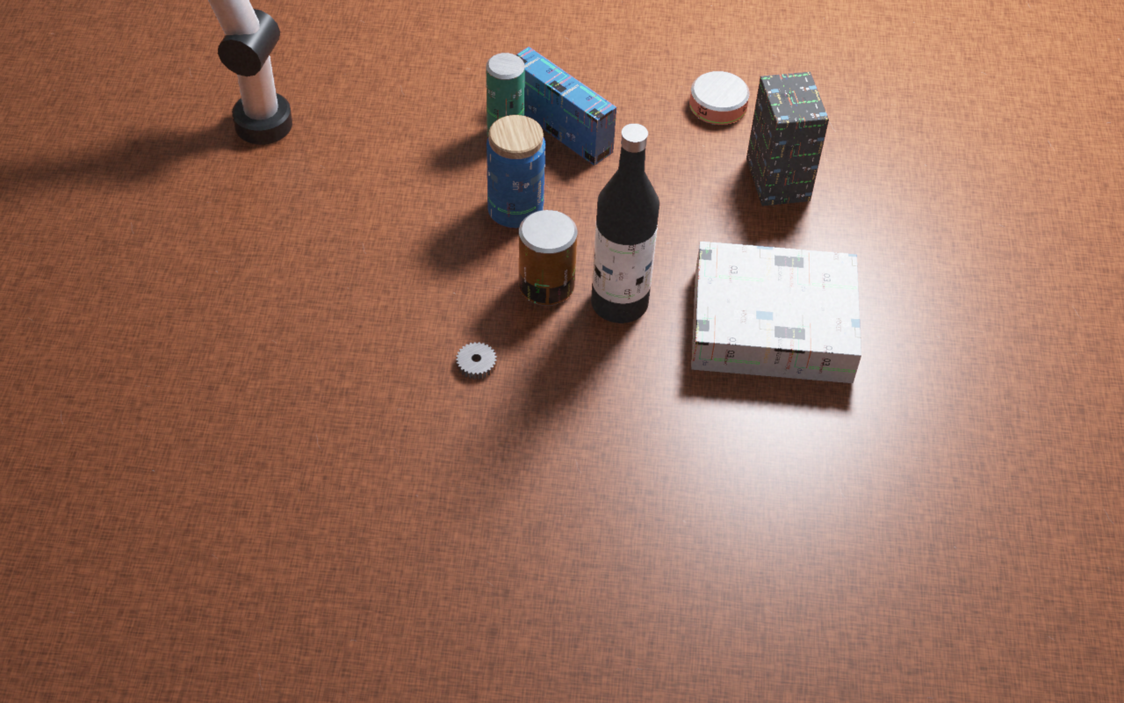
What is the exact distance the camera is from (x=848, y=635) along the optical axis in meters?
1.666

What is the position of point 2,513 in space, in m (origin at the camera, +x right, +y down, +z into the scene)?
(-0.651, 0.188, 1.735)

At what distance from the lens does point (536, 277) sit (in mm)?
1906

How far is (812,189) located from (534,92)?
1.363 ft

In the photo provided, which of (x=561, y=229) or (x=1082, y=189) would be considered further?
(x=1082, y=189)

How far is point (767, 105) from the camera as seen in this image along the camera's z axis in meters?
1.990

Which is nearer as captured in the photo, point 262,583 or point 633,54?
point 262,583

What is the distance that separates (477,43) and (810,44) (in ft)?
1.677

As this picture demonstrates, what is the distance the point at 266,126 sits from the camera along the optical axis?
2.096m

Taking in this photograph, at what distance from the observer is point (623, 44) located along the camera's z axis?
2276 mm

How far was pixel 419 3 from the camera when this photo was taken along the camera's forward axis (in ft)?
7.625

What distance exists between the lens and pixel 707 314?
187.4 cm

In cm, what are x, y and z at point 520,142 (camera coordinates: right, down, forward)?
(-5.4, -27.0, 193.0)

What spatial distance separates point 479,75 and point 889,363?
2.492 feet

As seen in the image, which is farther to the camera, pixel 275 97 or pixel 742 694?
pixel 275 97

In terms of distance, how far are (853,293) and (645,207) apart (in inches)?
12.25

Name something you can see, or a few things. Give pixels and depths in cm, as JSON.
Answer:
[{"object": "box", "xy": [567, 108], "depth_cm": 208.0}, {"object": "bottle", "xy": [625, 235], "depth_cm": 180.4}]

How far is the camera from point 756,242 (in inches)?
79.95
